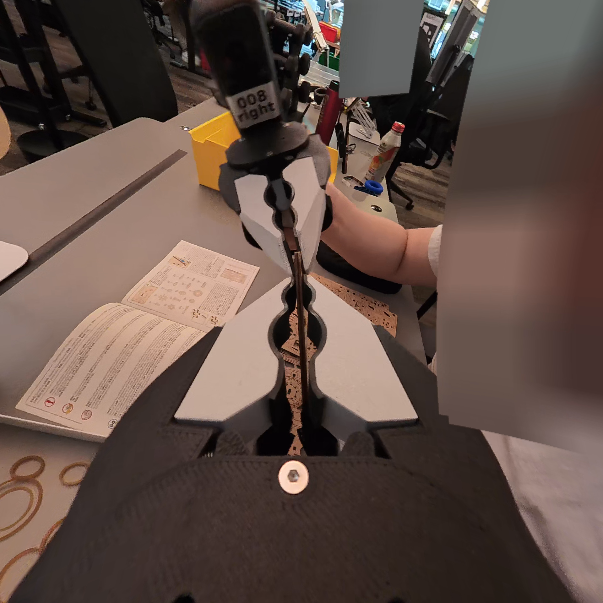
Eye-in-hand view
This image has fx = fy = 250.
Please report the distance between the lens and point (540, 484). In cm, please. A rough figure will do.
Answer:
approximately 21 centimeters
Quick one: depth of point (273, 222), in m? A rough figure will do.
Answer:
approximately 0.17 meters
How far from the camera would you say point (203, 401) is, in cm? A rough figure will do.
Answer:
approximately 7 centimeters
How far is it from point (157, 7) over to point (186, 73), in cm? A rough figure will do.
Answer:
approximately 73 centimeters
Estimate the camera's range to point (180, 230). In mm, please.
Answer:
approximately 450 millimeters
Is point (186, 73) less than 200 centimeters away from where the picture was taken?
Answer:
nope
